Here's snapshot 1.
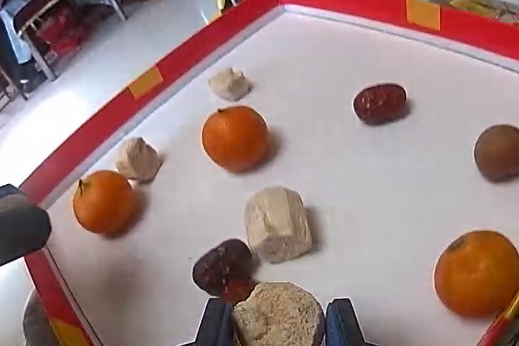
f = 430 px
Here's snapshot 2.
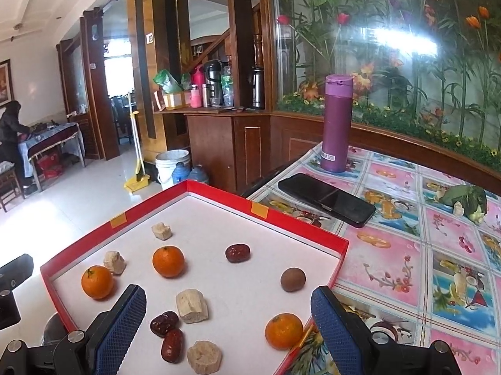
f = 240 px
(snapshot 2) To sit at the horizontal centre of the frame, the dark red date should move right.
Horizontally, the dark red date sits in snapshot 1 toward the right.
